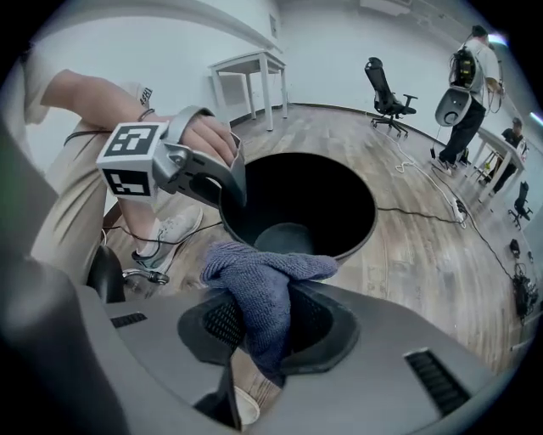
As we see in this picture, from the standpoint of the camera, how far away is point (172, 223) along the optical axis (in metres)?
0.38

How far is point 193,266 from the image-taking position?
0.37 m

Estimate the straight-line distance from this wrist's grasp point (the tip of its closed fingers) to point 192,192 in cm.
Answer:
16.1

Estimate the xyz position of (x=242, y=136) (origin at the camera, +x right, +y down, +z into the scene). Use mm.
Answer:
(-274, -790, 1153)

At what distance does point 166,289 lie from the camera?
1.027 feet

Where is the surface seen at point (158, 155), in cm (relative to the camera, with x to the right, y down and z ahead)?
(-11.6, -6.2, 10.1)

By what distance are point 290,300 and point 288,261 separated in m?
0.03

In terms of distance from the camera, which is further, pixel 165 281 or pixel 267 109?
pixel 267 109

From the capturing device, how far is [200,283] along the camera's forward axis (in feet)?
1.08

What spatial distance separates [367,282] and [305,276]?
1.124 ft

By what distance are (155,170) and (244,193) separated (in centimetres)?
11.8

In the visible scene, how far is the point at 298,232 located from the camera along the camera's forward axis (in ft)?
0.92

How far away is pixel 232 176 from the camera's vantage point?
0.501 ft

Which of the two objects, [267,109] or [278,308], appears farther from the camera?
[267,109]

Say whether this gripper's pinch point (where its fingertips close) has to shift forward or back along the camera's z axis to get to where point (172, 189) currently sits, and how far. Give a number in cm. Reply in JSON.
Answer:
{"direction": "forward", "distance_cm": 6.4}

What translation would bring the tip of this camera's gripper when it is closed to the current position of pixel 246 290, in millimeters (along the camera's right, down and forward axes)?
(-8, -3, -29)

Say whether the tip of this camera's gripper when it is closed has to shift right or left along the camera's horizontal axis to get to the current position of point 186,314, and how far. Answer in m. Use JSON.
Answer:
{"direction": "left", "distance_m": 0.034}

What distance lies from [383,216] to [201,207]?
76.8 cm

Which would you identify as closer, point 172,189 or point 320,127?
point 172,189

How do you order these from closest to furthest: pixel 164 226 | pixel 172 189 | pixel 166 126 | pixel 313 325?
pixel 313 325 → pixel 166 126 → pixel 172 189 → pixel 164 226

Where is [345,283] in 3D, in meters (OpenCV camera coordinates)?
(0.206, 0.184, 0.294)

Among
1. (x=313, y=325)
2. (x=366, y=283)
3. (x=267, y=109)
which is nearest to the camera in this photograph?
(x=313, y=325)

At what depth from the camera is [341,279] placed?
0.990 ft

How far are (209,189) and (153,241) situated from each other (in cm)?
28.9

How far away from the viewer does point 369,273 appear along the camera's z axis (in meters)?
0.30

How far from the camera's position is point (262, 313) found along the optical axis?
77mm
